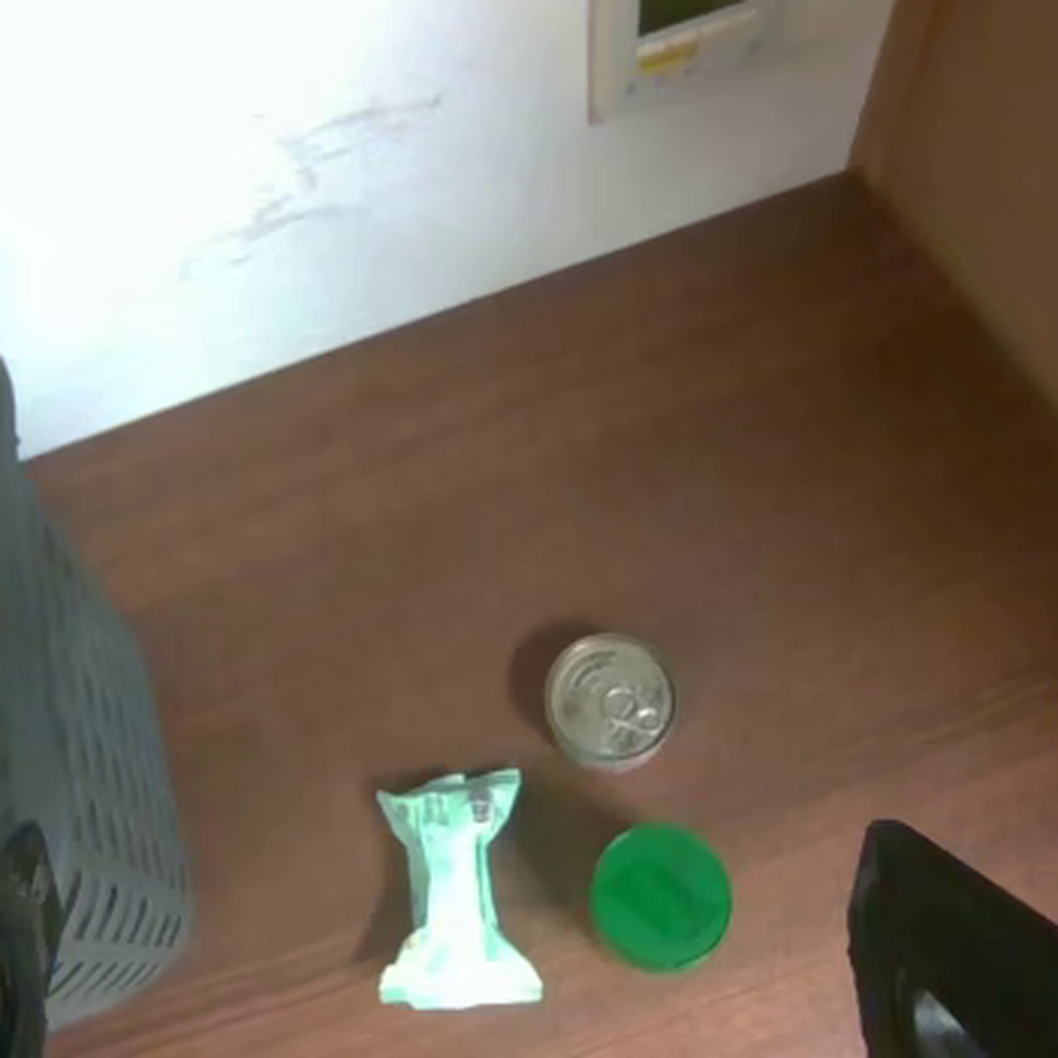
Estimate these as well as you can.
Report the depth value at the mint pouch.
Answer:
49.8cm
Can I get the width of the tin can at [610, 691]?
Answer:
7.2cm
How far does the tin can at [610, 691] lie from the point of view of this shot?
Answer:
56.1cm
